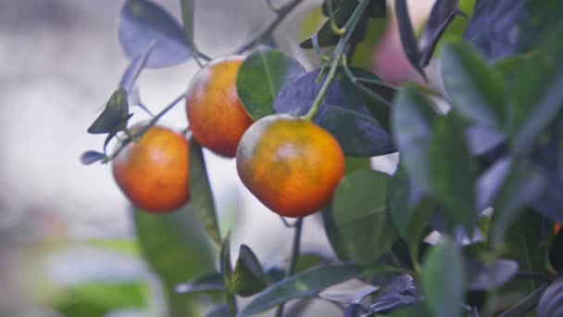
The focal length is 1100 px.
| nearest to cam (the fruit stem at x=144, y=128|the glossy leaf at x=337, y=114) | The glossy leaf |
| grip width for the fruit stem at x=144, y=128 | 2 millimetres |
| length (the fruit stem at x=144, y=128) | 50 millimetres |
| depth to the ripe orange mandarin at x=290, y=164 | 409 millimetres |
